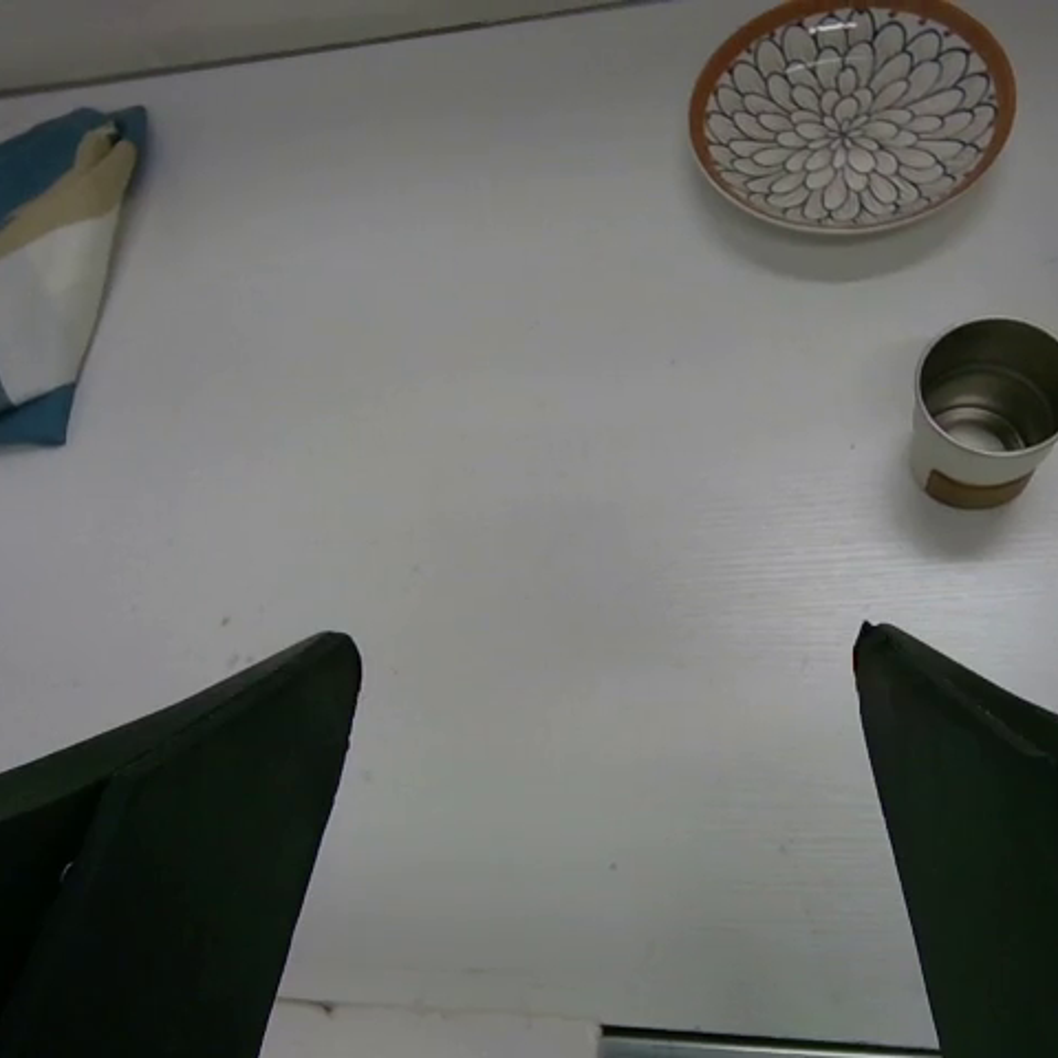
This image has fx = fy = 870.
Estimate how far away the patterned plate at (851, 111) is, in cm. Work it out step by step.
True size ≈ 20.3 cm
Edge pixels: (688, 117), (1012, 117)
Apparent size = 1012 - 688 = 324 px
Distance from the camera = focal length · true size / apparent size = 870 · 20.3 / 324 = 54.5 cm
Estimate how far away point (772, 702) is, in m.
0.465
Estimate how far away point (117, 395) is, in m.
0.618
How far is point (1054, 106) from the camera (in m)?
0.568
